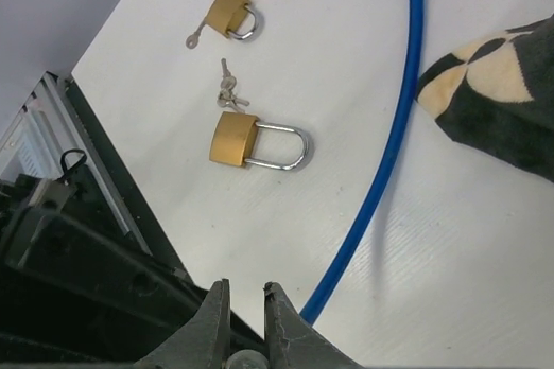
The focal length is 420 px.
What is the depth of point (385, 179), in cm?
36.7
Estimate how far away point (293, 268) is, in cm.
40.8
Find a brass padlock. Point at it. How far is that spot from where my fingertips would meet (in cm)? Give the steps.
Where the fingertips would meet: pixel (250, 290), depth ≈ 14.9 cm
Brass padlock: pixel (236, 133), depth ≈ 44.2 cm
Ahead = object depth - fingertip depth = 44.2 - 14.9 = 29.3 cm
Right of the fingertips ≈ -1.9 cm
Down from the fingertips ≈ -13.4 cm
Total distance = √(ahead² + right² + down²) = √(29.3² + (-1.9)² + (-13.4)²) = 32.3 cm
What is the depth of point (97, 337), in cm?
15.2
